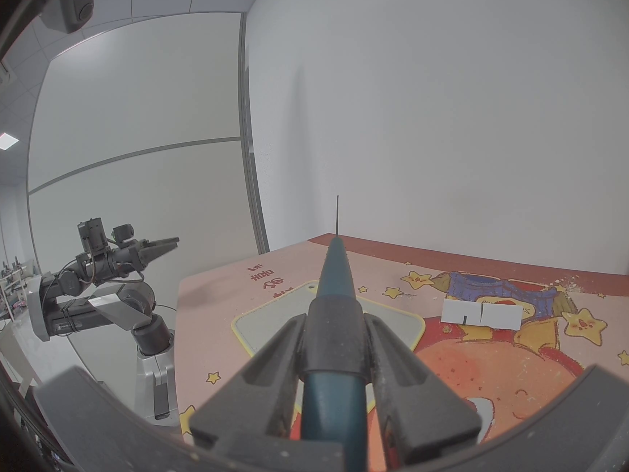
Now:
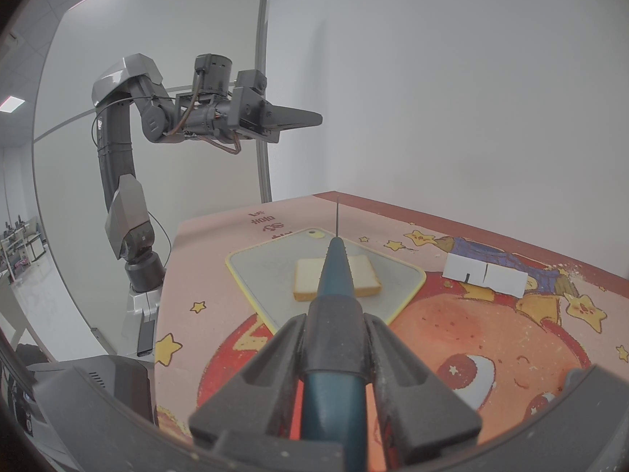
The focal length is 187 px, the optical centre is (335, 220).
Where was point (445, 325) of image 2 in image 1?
[445, 372]
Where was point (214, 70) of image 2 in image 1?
moved
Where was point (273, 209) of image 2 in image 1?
[270, 261]
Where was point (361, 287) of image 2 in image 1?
hidden
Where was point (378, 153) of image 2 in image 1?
[367, 194]
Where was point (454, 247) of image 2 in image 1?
[450, 284]
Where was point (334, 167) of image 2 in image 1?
[326, 209]
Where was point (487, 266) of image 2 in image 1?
[483, 304]
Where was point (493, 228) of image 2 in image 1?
[487, 255]
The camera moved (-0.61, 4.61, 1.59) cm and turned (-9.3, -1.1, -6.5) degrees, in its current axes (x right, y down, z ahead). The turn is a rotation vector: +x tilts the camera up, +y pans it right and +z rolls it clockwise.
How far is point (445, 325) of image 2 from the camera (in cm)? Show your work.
Same point in image 1: (445, 372)
Lens distortion: too large to triangulate
Estimated depth ≈ 16.0 cm
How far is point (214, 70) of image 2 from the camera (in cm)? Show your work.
Same point in image 1: it moved, so can't triangulate
Estimated depth ≈ 18.2 cm
